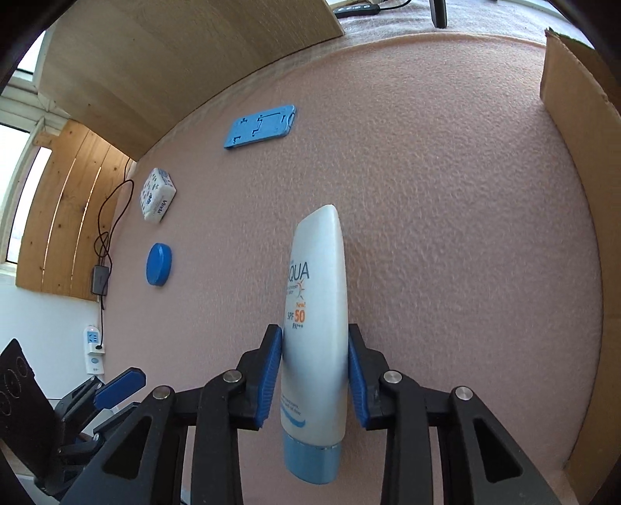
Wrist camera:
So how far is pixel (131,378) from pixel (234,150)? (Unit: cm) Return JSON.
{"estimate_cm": 22.6}
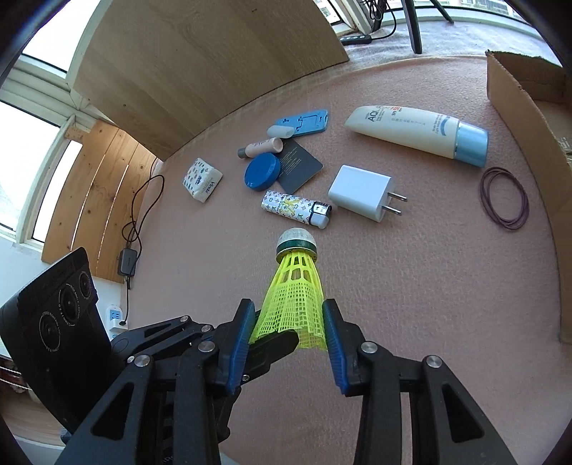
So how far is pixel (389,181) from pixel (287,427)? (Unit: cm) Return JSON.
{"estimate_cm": 24.0}
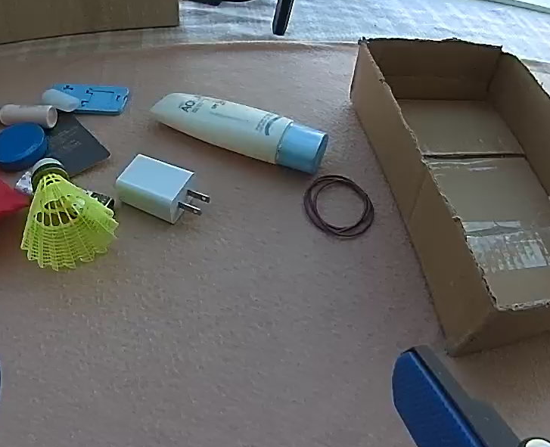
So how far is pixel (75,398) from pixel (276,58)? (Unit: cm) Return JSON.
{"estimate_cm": 36.8}
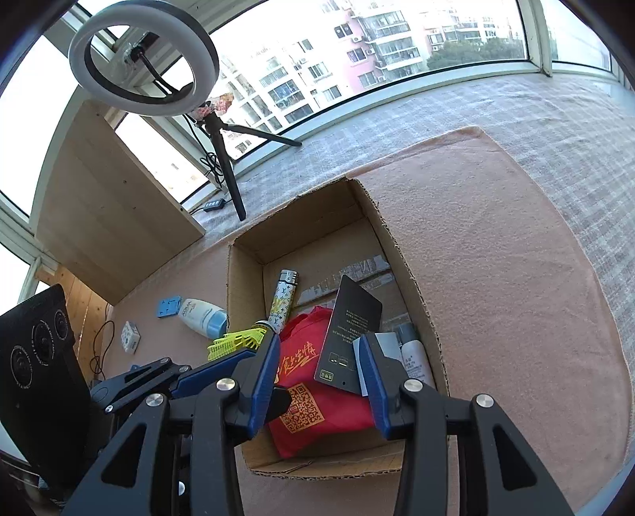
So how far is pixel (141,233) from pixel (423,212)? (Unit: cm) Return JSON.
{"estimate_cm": 54.3}
